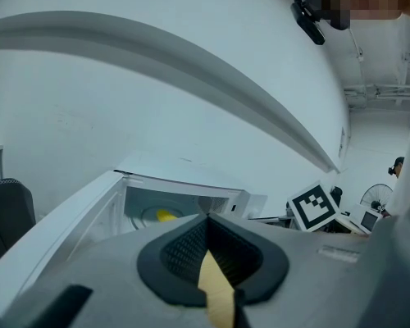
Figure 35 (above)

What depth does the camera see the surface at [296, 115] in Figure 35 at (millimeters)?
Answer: Around 771 millimeters.
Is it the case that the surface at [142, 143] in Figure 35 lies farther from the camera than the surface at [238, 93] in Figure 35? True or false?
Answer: false
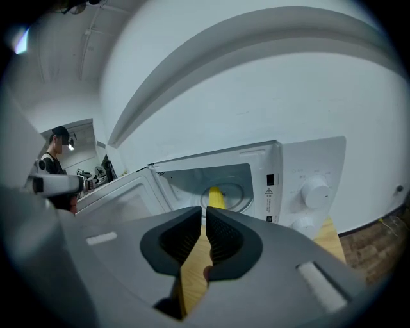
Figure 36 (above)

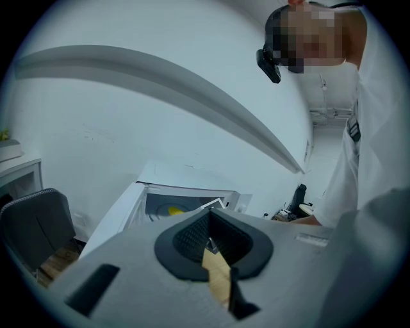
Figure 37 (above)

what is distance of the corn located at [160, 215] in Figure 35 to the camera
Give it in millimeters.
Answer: It's 403 millimeters away.
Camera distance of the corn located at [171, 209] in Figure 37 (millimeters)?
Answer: 401 millimeters.
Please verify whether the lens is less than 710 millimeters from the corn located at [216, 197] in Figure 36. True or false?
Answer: true
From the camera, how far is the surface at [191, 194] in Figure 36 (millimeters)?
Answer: Looks like 438 millimeters.
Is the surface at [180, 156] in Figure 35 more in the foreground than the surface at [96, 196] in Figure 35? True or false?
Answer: false
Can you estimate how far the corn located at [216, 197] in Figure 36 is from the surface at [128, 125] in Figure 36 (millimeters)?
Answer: The distance is about 1434 millimeters.
